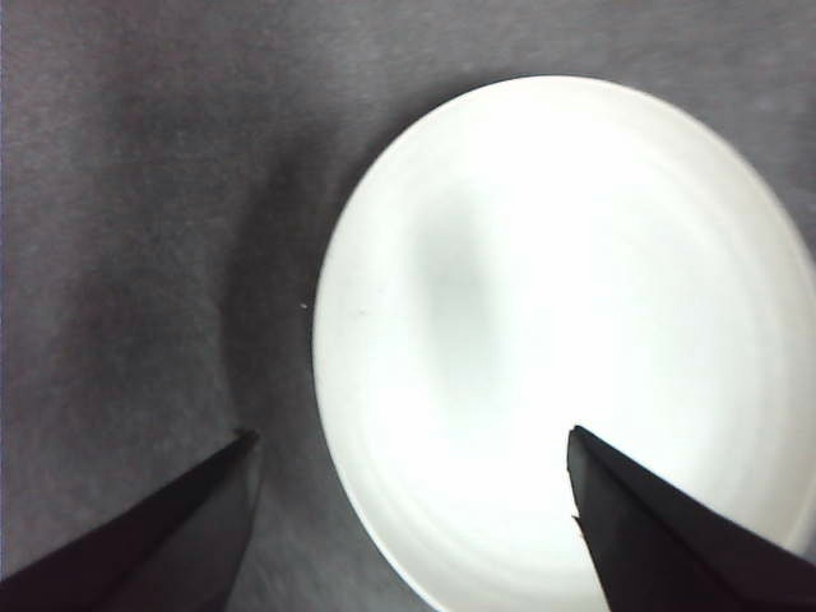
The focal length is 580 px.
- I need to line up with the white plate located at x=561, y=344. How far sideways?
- 5.6 cm right
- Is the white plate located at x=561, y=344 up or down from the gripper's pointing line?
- Down
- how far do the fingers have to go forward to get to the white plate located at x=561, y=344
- Around 10.4 cm
